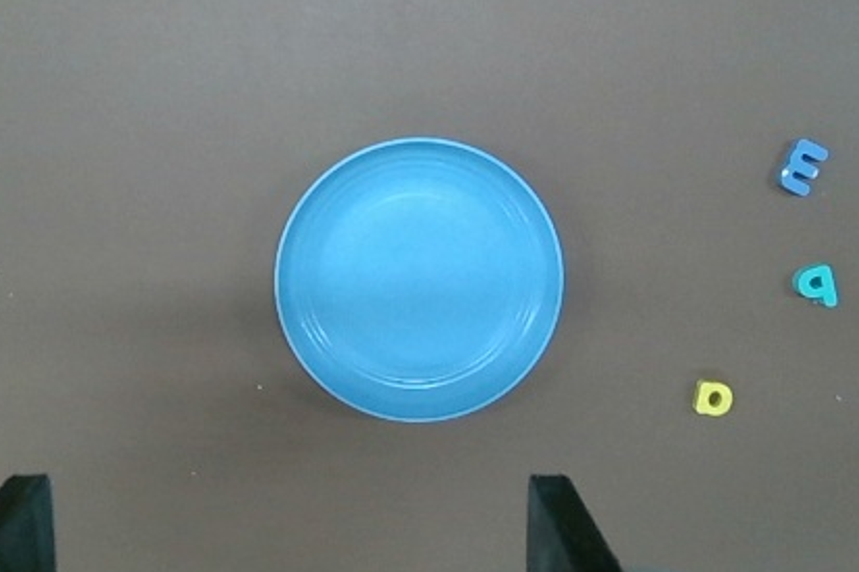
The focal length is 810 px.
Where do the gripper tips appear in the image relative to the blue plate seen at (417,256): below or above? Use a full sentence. The gripper tips appear below the blue plate seen at (417,256) in the image.
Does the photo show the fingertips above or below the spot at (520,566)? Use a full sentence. The fingertips appear above the spot at (520,566) in the photo.
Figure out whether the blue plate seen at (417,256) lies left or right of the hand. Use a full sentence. To center on the blue plate seen at (417,256), the arm must translate right.
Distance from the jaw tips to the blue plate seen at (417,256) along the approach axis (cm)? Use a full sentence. The fingertips would draw even with the blue plate seen at (417,256) after a forward move of 40.3 centimetres.
